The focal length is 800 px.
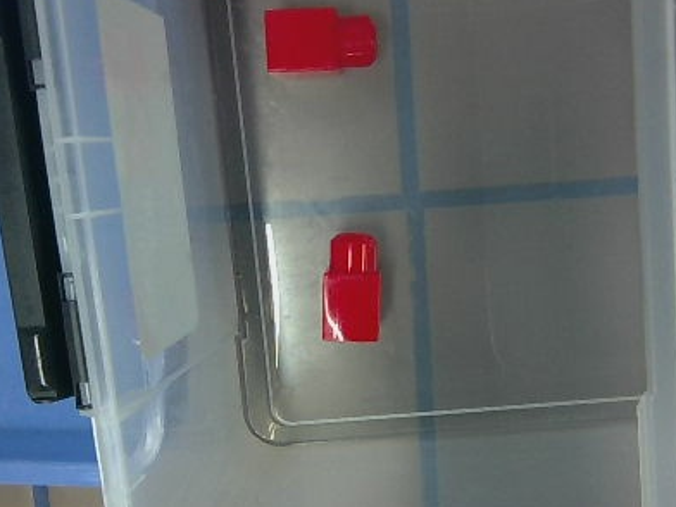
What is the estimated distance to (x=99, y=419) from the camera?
0.999 feet

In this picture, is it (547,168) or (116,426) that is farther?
(547,168)

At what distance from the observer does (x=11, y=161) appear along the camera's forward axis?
31.5 centimetres

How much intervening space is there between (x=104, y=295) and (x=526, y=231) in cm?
25.2

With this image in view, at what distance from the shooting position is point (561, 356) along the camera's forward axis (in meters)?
0.464

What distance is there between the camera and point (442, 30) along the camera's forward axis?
1.464 feet

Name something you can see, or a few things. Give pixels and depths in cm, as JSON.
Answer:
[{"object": "red blocks", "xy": [354, 287], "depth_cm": 43.0}]

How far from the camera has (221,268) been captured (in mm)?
446

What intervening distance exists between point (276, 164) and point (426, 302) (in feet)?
0.386

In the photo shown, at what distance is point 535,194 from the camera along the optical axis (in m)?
0.455

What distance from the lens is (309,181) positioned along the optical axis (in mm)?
459

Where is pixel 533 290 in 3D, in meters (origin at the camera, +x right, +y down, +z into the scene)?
(0.113, 0.021, 0.461)

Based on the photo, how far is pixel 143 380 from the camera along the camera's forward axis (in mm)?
327

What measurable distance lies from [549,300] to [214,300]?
191 mm

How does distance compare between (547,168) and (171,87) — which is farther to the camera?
(547,168)

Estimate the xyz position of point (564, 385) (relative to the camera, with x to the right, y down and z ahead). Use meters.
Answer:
(0.132, 0.077, 0.466)

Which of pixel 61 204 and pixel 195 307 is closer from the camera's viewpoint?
pixel 61 204

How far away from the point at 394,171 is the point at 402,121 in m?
0.028
